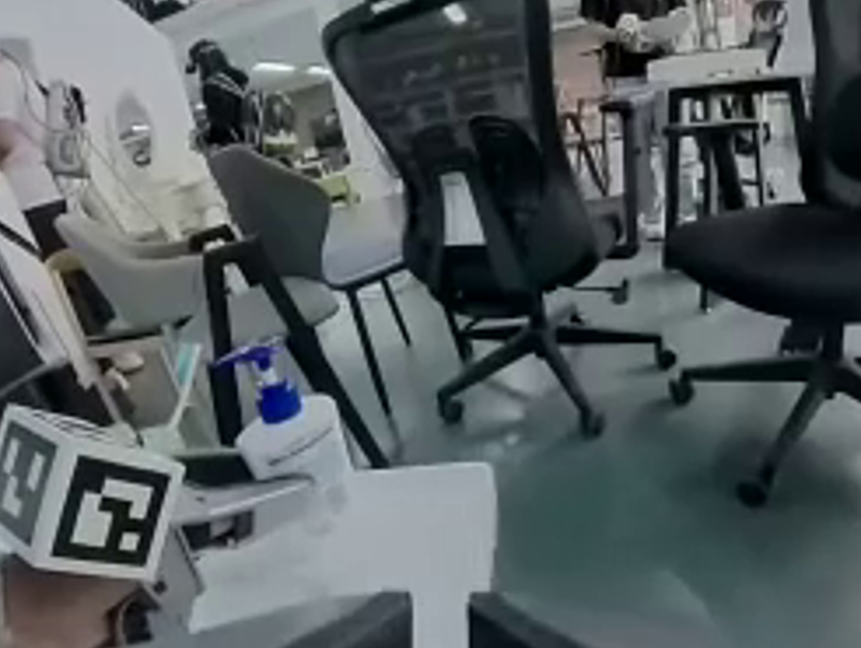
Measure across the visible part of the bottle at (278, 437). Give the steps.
True span ≈ 6.5 cm
Edges: (252, 468), (314, 397)
Span in pixels = √((314 - 252)² + (468 - 397)²) = 94 px
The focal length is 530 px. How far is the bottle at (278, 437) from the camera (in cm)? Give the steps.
Distance = focal length × true span / span in pixels = 530 × 6.5 / 94 = 36.6 cm
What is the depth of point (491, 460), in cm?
121.4
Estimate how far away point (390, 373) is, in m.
1.751
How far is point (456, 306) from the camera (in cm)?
122.4
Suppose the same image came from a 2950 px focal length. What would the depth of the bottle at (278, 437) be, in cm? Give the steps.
Distance = focal length × true span / span in pixels = 2950 × 6.5 / 94 = 204.0 cm
